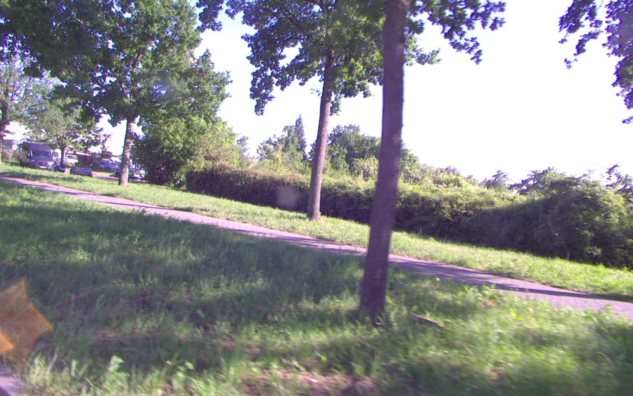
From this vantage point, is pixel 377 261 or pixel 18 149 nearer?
pixel 377 261

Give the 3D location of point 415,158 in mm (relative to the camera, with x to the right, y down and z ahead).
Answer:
(17789, -6791, 68157)

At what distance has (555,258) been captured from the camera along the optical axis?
1162cm

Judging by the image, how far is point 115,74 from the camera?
61.2 ft

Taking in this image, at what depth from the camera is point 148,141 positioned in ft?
103

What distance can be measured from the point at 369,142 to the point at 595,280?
65.3 m

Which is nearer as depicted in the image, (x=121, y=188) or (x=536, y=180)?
(x=121, y=188)

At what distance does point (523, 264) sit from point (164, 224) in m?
8.62

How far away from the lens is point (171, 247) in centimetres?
664

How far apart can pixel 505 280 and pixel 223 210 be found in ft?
32.2

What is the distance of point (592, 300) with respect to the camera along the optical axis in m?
6.37

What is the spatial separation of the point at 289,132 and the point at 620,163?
52.7 meters

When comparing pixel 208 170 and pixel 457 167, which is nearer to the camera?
pixel 208 170

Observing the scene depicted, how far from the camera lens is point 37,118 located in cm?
2733

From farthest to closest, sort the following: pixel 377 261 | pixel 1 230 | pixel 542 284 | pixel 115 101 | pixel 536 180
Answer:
pixel 536 180
pixel 115 101
pixel 542 284
pixel 1 230
pixel 377 261

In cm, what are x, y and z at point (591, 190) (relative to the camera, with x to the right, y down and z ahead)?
(928, -23, 1255)

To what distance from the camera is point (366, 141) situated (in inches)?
2917

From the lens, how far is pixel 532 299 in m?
5.47

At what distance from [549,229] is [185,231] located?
1163 cm

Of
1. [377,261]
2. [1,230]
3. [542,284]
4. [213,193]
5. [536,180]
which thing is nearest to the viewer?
[377,261]

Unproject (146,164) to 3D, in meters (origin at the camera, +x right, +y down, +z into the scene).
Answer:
(-14.36, -2.77, 32.96)

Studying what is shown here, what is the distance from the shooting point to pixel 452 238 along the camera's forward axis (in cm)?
1466

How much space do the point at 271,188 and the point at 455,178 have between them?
592 inches
